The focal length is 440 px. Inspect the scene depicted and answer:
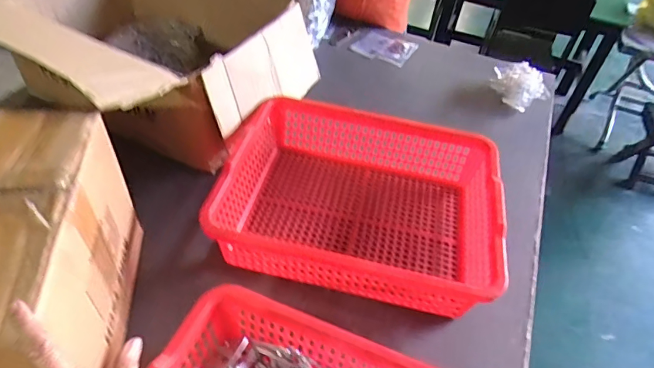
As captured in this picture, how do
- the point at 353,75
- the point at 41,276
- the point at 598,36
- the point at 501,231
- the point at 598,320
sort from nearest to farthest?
the point at 41,276 → the point at 501,231 → the point at 353,75 → the point at 598,320 → the point at 598,36

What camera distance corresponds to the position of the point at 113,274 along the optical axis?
24.05 inches

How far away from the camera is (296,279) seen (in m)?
0.753

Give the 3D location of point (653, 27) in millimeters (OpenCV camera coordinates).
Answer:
(1378, -659, 1861)

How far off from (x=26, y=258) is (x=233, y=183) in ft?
1.236

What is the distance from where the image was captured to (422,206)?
90.7 centimetres

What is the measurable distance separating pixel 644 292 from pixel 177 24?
1937 millimetres

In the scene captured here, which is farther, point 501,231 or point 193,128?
point 193,128

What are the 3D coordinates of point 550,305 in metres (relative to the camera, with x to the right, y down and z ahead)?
(0.832, 0.450, 1.635)

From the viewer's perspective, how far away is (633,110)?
7.790ft

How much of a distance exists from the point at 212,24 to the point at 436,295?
0.896 meters

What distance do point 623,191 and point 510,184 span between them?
3.661 ft

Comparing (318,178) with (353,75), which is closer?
(318,178)

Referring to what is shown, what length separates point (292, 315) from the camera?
588 millimetres

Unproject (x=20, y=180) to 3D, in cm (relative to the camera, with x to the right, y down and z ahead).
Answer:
(-34.0, -0.4, 48.9)

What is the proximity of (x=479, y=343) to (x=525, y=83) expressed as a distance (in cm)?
73.6

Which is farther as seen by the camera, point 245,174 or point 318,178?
point 318,178

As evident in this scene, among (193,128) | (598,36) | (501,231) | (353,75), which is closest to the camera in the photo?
(501,231)

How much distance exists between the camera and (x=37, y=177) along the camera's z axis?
1.627ft

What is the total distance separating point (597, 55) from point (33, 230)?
236.2 cm

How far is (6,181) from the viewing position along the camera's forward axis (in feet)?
1.596

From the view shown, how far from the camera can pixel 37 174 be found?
49.9 centimetres

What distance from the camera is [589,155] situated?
2.408m
